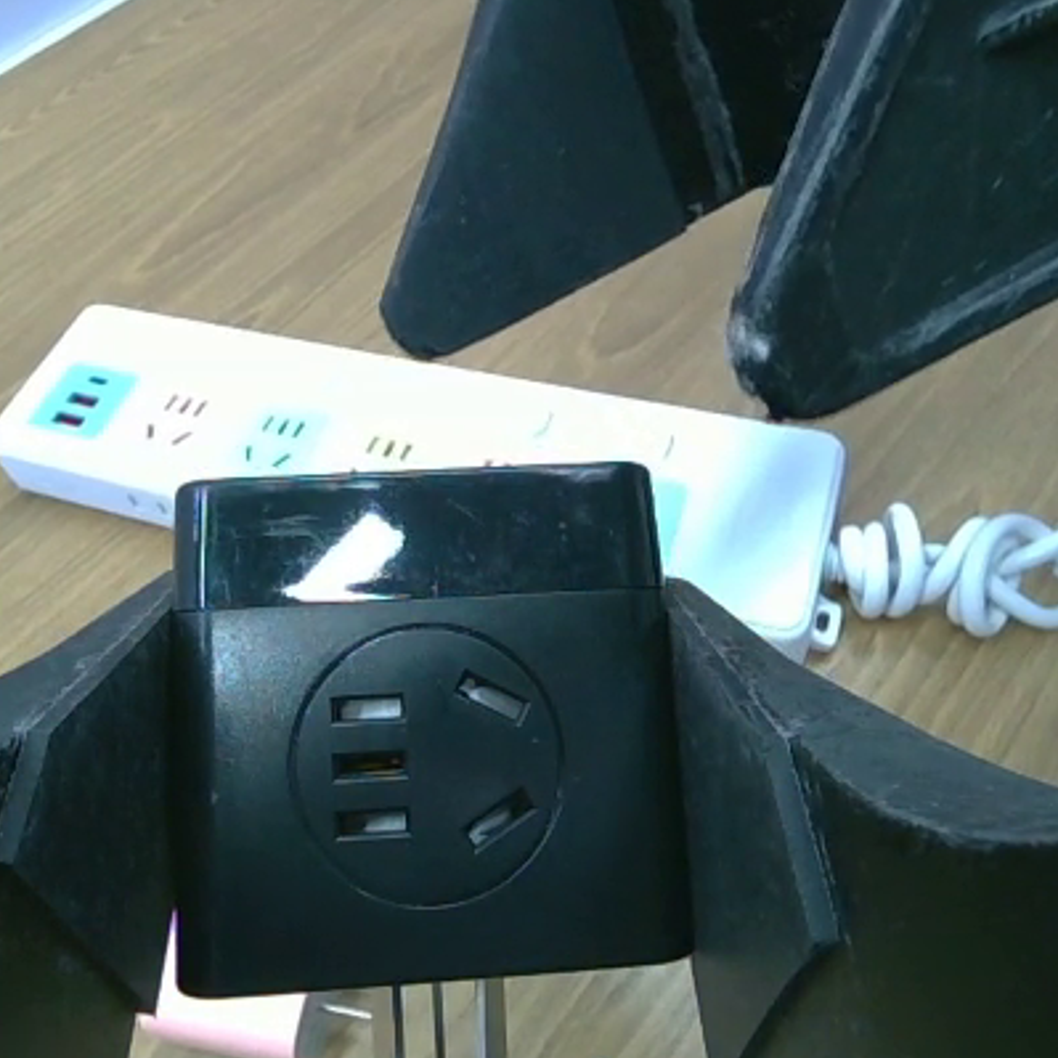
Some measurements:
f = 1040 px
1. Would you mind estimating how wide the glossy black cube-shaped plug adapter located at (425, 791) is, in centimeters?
Maybe 5.6 centimeters.
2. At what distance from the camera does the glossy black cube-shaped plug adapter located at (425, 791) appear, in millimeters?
Approximately 116 millimeters.
